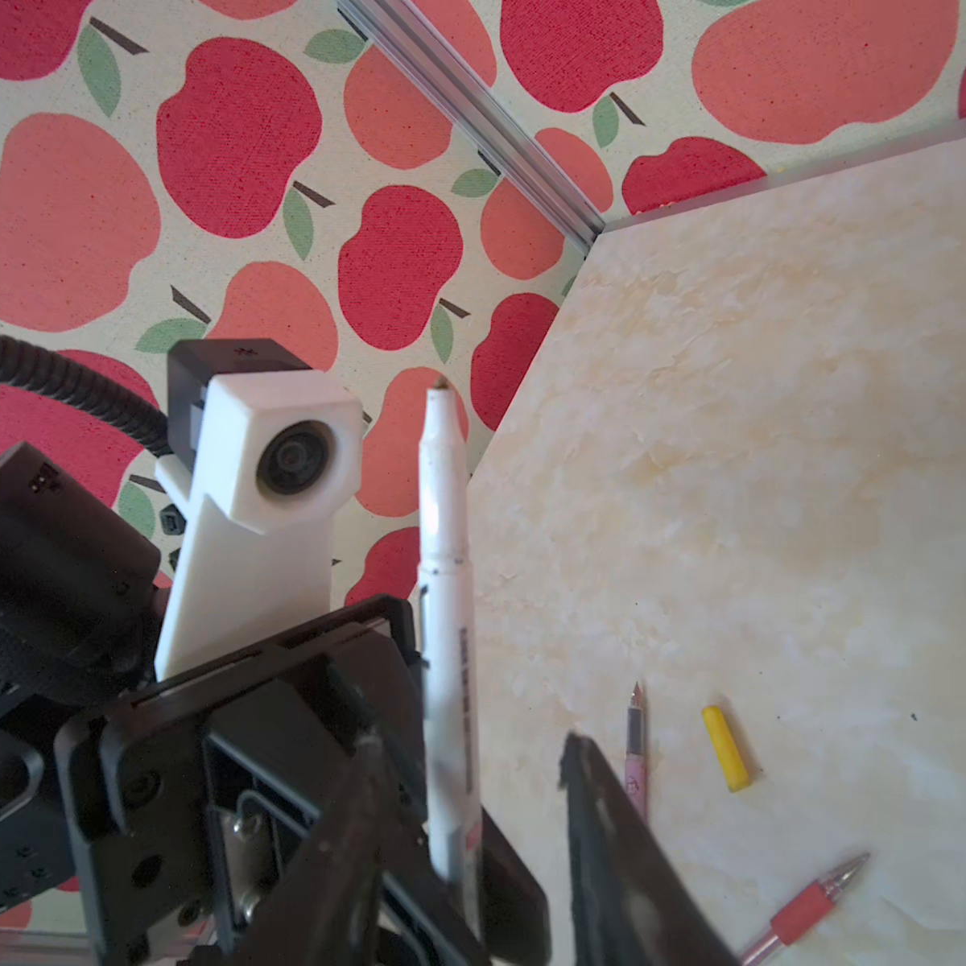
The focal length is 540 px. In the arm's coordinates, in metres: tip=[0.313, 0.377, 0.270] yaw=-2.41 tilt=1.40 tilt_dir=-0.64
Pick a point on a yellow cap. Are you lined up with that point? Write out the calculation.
Yellow cap: pixel (731, 759)
Spot straight below the gripper: (959, 944)
Offset right in the picture: about -0.058 m
Offset up in the picture: about 0.079 m
Picture right, in the arm's axes = (cos(yaw), sin(yaw)) = (cos(-2.41), sin(-2.41)) = (-0.744, -0.668)
Picture up, in the arm's axes = (-sin(yaw), cos(yaw)) = (0.668, -0.744)
Move = offset right * picture right + offset up * picture up = -0.058 * (-0.744, -0.668) + 0.079 * (0.668, -0.744) = (0.096, -0.020) m
Target = tip + move = (0.313, 0.377) + (0.096, -0.020) = (0.409, 0.357) m
Length of the move = sqrt(0.096^2 + (-0.020)^2) = 0.098 m
Lined up (within 0.02 m)? 0.098 >= 0.02, so no
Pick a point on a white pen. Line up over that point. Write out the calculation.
White pen: pixel (446, 588)
Spot straight below the gripper: (959, 944)
Offset right in the picture: about 0.017 m (measured parallel to the ground, though from here the point appears left of the landing spot)
Offset up in the picture: about 0.017 m
Picture right, in the arm's axes = (cos(yaw), sin(yaw)) = (cos(-2.41), sin(-2.41)) = (-0.744, -0.668)
Picture up, in the arm's axes = (-sin(yaw), cos(yaw)) = (0.668, -0.744)
Move = offset right * picture right + offset up * picture up = 0.017 * (-0.744, -0.668) + 0.017 * (0.668, -0.744) = (-0.001, -0.024) m
Target = tip + move = (0.313, 0.377) + (-0.001, -0.024) = (0.312, 0.353) m
Length of the move = sqrt((-0.001)^2 + (-0.024)^2) = 0.024 m
Lined up already (within 0.02 m)? 0.024 >= 0.02, so no
